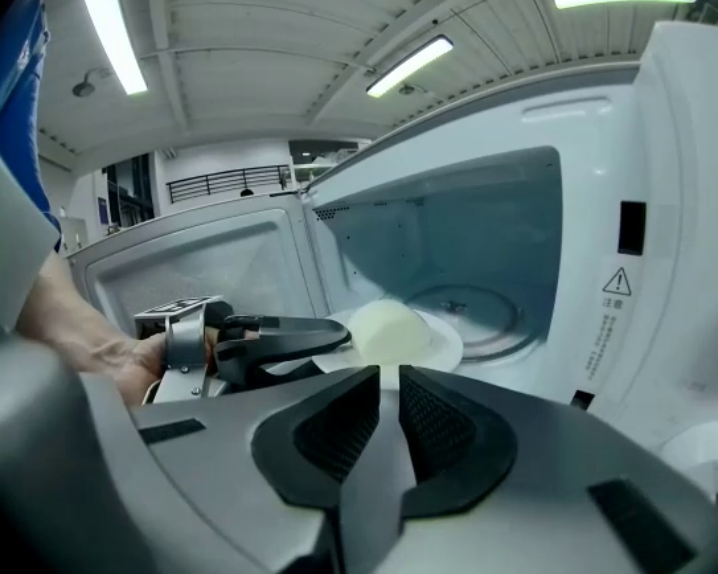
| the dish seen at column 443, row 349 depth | 18.4 centimeters. |
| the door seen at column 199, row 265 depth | 22.5 centimeters. |
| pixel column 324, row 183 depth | 21.1 centimeters. |
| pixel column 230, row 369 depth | 14.3 centimeters. |
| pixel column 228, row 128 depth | 219.3 centimeters. |
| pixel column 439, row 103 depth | 246.2 centimeters. |
